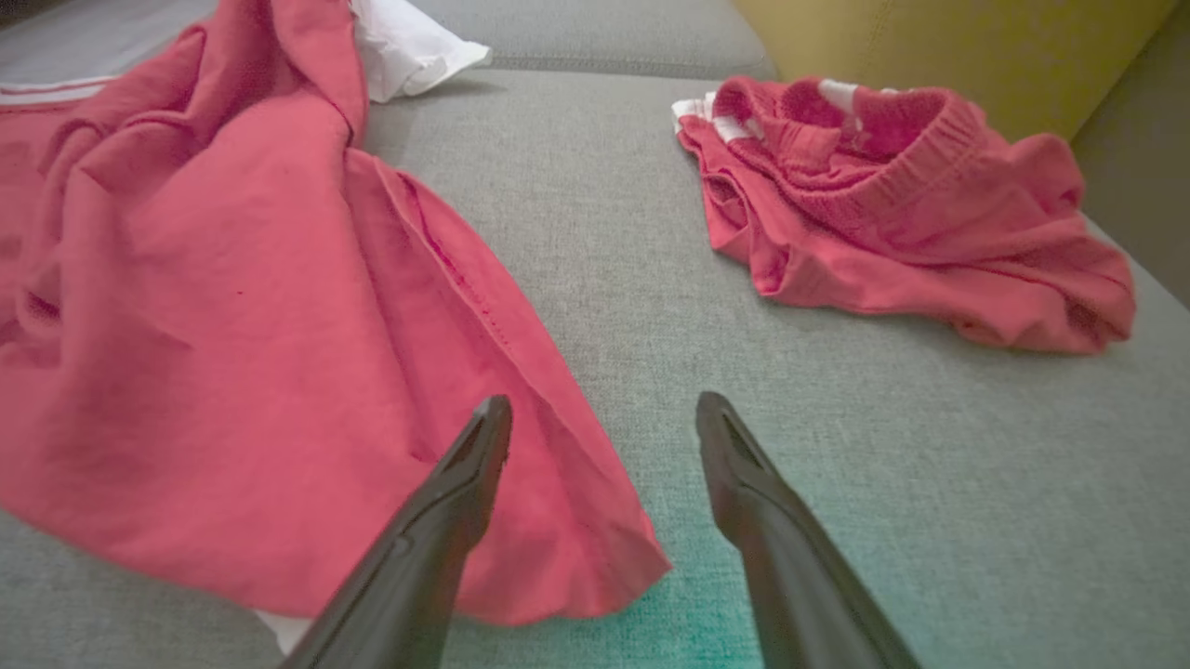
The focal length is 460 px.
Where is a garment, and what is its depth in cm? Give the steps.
Position in the image: (886, 212)
Opposite edges: (883, 313), (928, 89)
Apparent span = √((928 − 883)² + (313 − 89)²) = 228 px
Physical span ≈ 8.0 cm
Depth = focal length × physical span ÷ apparent span = 460 × 8.0 ÷ 228 = 16.1 cm
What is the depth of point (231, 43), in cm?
19.6
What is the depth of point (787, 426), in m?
0.139
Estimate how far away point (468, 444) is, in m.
0.089
